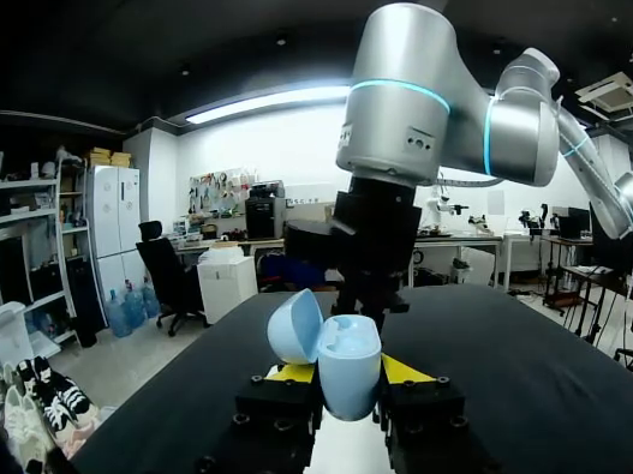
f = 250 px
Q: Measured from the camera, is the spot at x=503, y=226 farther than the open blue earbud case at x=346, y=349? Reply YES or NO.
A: YES
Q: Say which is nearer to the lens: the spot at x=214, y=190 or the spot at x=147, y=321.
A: The spot at x=147, y=321
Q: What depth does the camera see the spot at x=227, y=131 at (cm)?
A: 335 centimetres
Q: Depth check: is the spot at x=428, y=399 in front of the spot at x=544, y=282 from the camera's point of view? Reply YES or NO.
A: YES
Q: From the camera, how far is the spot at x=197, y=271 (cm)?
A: 231 centimetres
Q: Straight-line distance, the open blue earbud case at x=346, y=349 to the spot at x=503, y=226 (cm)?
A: 290 centimetres
